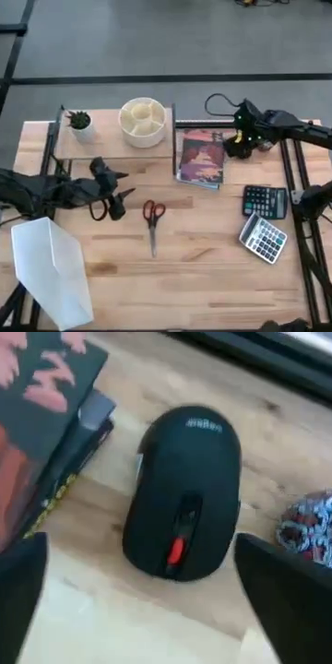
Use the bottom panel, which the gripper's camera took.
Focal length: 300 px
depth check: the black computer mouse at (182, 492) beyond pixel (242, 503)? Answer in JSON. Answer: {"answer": false}
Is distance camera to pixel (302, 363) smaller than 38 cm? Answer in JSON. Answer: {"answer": true}
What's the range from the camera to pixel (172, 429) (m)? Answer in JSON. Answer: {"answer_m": 0.170}
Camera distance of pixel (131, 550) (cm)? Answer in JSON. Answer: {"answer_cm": 17.3}
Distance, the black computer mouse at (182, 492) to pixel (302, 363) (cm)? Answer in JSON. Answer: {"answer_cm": 10.9}
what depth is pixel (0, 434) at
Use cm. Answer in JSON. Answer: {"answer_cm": 15.0}
